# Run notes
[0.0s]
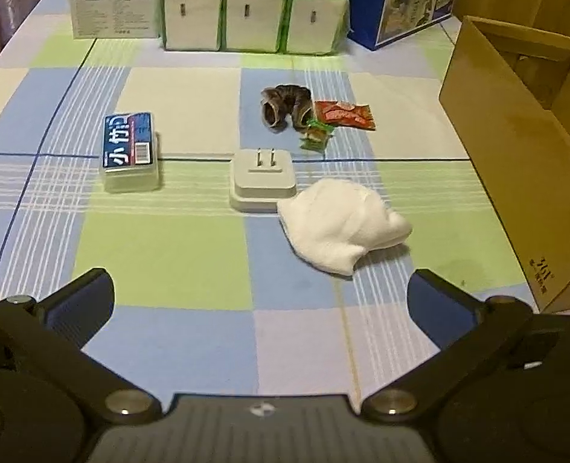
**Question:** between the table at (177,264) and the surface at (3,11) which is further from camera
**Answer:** The surface at (3,11) is further away.

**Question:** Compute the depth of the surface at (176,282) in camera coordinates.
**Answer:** It's roughly 35.7 centimeters from the lens.

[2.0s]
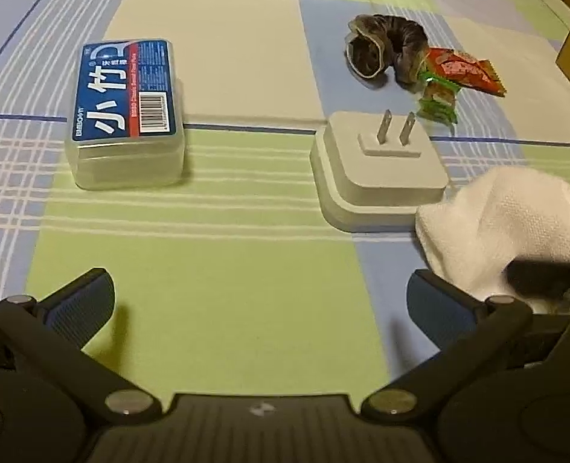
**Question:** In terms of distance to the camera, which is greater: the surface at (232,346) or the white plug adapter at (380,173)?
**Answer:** The white plug adapter at (380,173) is the farther one.

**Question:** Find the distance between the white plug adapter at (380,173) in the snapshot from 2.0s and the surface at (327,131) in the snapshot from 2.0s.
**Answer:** The distance is about 3.8 centimeters.

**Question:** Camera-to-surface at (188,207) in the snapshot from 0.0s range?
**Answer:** 41.0 centimeters or so.

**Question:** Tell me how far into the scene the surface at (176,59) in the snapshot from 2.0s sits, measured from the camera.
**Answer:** Approximately 27.1 centimeters.

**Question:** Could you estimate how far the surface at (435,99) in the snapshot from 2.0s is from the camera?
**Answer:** Estimated at 27.0 centimeters.

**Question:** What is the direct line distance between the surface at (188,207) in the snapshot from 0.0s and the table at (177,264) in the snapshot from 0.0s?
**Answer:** ~6.4 centimeters

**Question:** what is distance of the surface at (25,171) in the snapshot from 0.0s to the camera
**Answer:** The depth is 40.6 centimeters.

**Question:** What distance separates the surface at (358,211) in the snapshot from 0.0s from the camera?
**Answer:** 36.4 centimeters from the camera.

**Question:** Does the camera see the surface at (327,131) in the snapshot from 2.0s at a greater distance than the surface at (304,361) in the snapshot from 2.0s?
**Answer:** Yep.

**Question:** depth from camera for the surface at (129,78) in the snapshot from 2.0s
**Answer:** Around 20.7 centimeters.

